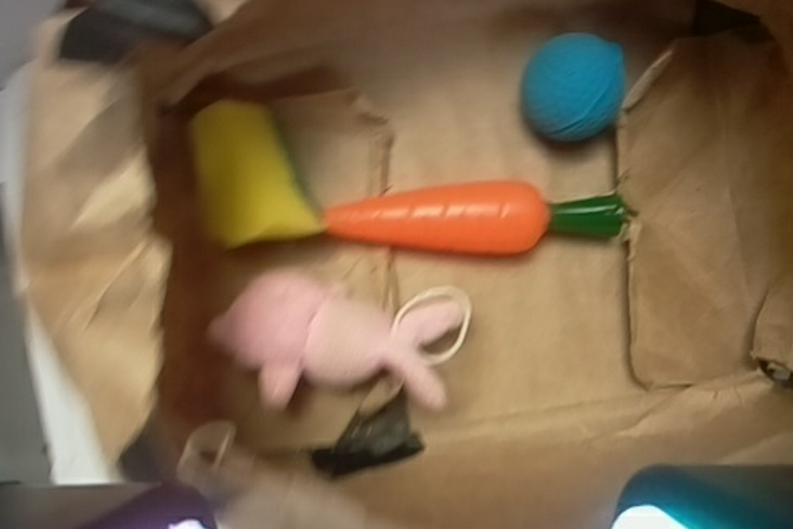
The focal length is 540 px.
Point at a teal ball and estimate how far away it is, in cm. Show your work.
Location: (575, 84)
Opposite edges: (520, 87), (625, 87)
Span in the image = 625 - 520 = 105 px
True span ~ 4.0 cm
Depth = focal length * true span / span in the image = 540 * 4.0 / 105 = 20.6 cm
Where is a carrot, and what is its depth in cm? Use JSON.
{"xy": [442, 217], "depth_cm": 21.1}
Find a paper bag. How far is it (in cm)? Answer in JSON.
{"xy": [717, 304], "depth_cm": 22.6}
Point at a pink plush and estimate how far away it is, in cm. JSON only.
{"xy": [321, 338], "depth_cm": 19.7}
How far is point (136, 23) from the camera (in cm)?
13.0
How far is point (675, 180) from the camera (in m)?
0.224
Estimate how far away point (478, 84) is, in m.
0.227
